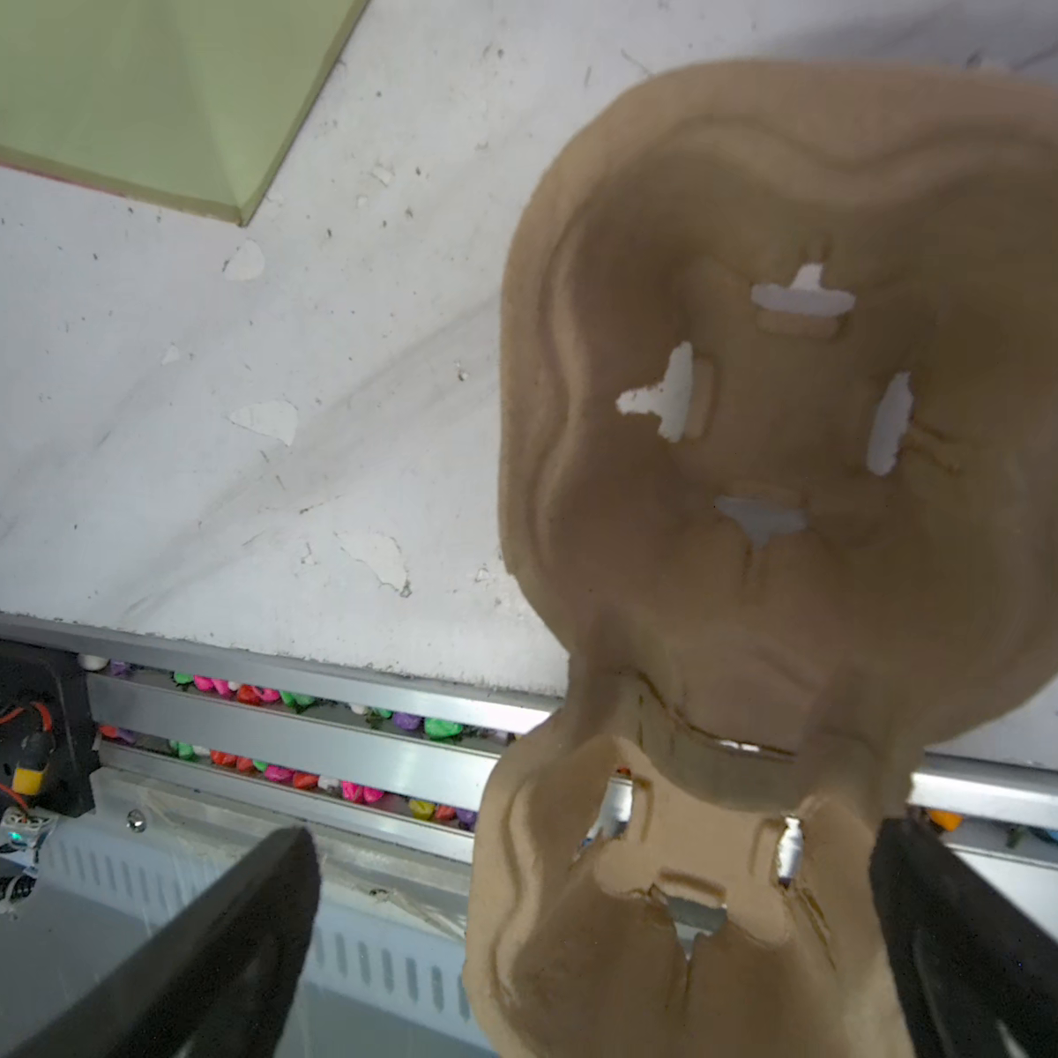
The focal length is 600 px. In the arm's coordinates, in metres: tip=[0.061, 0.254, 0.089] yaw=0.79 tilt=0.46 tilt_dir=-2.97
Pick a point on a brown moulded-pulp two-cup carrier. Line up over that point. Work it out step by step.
Brown moulded-pulp two-cup carrier: at (853, 367)
Spot straight below the gripper: (688, 654)
Offset right in the image ≈ 0.035 m
Offset up in the image ≈ 0.071 m
Image right, in the arm's axes = (cos(yaw), sin(yaw)) = (cos(0.79), sin(0.79)) = (0.704, 0.710)
Image up, in the arm's axes = (-sin(yaw), cos(yaw)) = (-0.710, 0.704)
Move = offset right · image right + offset up · image up = 0.035 · (0.704, 0.710) + 0.071 · (-0.710, 0.704) = (-0.026, 0.075) m
New position = tip + move = (0.061, 0.254) + (-0.026, 0.075) = (0.035, 0.329) m
Distance to move = √((-0.026)² + 0.075²) = 0.079 m
Lined up before the move (within 0.02 m)? 0.079 ≥ 0.02, so no
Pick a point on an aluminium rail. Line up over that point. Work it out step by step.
Aluminium rail: at (302, 732)
Spot straight below the gripper: (688, 654)
Offset right in the image ≈ -0.142 m
Offset up in the image ≈ -0.052 m
Image right, in the arm's axes = (cos(yaw), sin(yaw)) = (cos(0.79), sin(0.79)) = (0.704, 0.710)
Image up, in the arm's axes = (-sin(yaw), cos(yaw)) = (-0.710, 0.704)
Move = offset right · image right + offset up · image up = -0.142 · (0.704, 0.710) + (-0.052) · (-0.710, 0.704) = (-0.063, -0.137) m
New position = tip + move = (0.061, 0.254) + (-0.063, -0.137) = (-0.002, 0.117) m
Distance to move = √((-0.063)² + (-0.137)²) = 0.151 m
Lined up before the move (within 0.02 m)? 0.151 ≥ 0.02, so no
